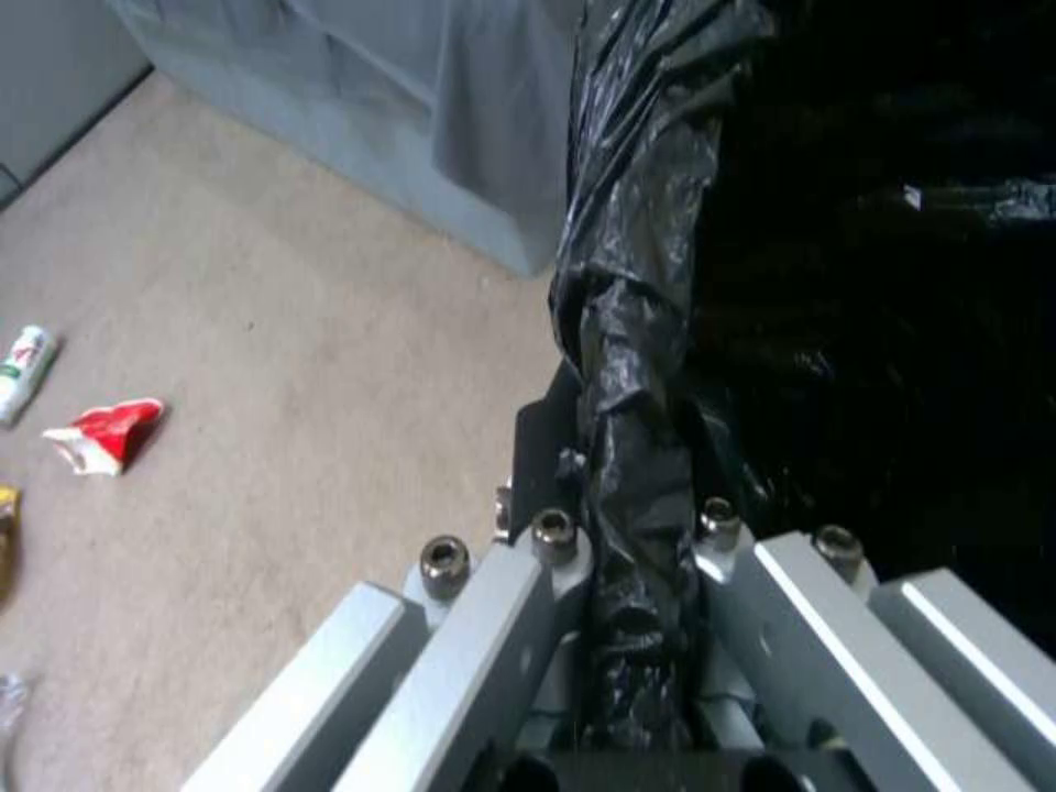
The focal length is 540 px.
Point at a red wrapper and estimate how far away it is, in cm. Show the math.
Location: (107, 432)
Edges: (97, 407), (125, 467)
Apparent size = √((125 - 97)² + (467 - 407)²) = 66 px
Actual size ≈ 9.0 cm
Distance = focal length × actual size / apparent size = 540 × 9.0 / 66 = 73.6 cm
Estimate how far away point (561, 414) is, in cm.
13.1
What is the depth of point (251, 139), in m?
1.048
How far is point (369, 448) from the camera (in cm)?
60.4
